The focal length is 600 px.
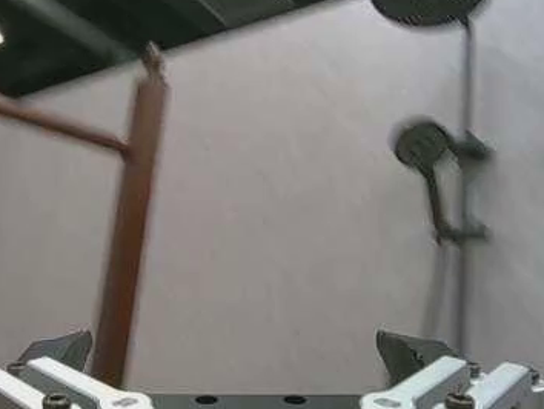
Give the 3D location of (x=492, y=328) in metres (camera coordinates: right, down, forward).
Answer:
(0.449, 0.254, 1.284)

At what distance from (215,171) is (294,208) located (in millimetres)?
332

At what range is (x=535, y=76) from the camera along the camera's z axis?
4.556 ft

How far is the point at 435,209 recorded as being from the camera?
1.32 meters

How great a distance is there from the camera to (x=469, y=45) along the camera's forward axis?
4.690ft

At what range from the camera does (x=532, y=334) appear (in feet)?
4.08

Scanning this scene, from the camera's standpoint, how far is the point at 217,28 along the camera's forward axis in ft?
15.05

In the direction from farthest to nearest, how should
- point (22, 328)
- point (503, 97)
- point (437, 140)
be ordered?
1. point (22, 328)
2. point (503, 97)
3. point (437, 140)

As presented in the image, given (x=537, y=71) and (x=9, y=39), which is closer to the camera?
(x=537, y=71)

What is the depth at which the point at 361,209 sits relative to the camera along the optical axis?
1534mm

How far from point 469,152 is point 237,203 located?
2.227ft

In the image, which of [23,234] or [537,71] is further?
[23,234]

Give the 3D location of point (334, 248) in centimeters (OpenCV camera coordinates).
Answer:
(15.4, 11.0, 154.4)

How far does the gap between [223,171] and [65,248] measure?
753mm

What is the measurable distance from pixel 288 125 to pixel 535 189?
690mm

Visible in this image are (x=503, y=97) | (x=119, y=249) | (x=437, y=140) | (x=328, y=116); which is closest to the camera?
(x=119, y=249)

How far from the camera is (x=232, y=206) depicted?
5.811 feet

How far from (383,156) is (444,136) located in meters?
0.31

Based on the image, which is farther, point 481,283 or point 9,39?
point 9,39

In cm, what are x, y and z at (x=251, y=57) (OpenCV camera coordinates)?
(-6.8, -46.7, 191.2)

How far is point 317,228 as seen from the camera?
5.219 ft

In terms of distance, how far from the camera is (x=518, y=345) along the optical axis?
4.096 ft

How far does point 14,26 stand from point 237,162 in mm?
3977
